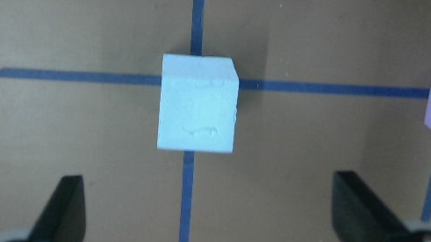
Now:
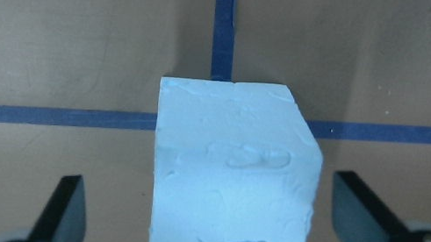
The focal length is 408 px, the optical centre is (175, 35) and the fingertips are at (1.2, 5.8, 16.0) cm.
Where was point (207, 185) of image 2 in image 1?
[186, 96]
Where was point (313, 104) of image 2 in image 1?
[247, 70]
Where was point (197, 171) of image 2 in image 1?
[181, 89]
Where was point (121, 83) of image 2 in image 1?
[142, 58]
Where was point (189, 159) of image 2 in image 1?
[177, 83]
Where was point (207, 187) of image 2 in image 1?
[186, 97]
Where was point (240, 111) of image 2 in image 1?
[204, 67]
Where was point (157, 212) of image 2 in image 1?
[163, 112]
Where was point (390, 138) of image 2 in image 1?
[290, 89]
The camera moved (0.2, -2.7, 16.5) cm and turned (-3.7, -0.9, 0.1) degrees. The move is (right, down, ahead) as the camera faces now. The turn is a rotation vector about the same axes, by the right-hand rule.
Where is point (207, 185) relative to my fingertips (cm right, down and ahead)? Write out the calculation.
Match in image 1: (186, 96)
Lens distortion: small
Without the rotation = (186, 96) rotated by (3.7, 0.9, -0.1) degrees = (192, 69)
Disparity in y = 69 - 185 = -116 px
Pixels from centre = 69 - 35 = 34 px
Depth = (focal length · move down - pixels from centre · move ahead) / disparity = (408 · (-2.7) - 34 · 16.5) / (-116) = (-1101.6 - 561) / (-116) = -1662.6 / (-116) = 14.3 cm
Right of the camera = (x - centre x) · depth / focal length = (207 - 175) · 14.3 / 408 = 1.1 cm
Down from the camera = (y - centre y) · depth / focal length = (185 - 35) · 14.3 / 408 = 5.3 cm
From the fingertips = (right, down, depth) - fingertips = (1.1, 5.3, 14.3) - (1.2, 5.8, 16.0) = (-0.1, -0.5, -1.7) cm
Between the fingers? yes
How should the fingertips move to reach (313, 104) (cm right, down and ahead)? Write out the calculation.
Match in image 1: (247, 70)
Lens distortion: small
Without the rotation = (247, 70) rotated by (3.7, 0.9, -0.1) degrees = (253, 43)
Disparity in y = 43 - 104 = -61 px
Pixels from centre = 43 - 35 = 8 px
Depth = (focal length · move down - pixels from centre · move ahead) / disparity = (408 · (-2.7) - 8 · 16.5) / (-61) = (-1101.6 - 132) / (-61) = -1233.6 / (-61) = 20.2 cm
Right of the camera = (x - centre x) · depth / focal length = (313 - 175) · 20.2 / 408 = 6.8 cm
Down from the camera = (y - centre y) · depth / focal length = (104 - 35) · 20.2 / 408 = 3.4 cm
From the fingertips = (right, down, depth) - fingertips = (6.8, 3.4, 20.2) - (1.2, 5.8, 16.0) = (5.6, -2.4, 4.2) cm
Between the fingers? no
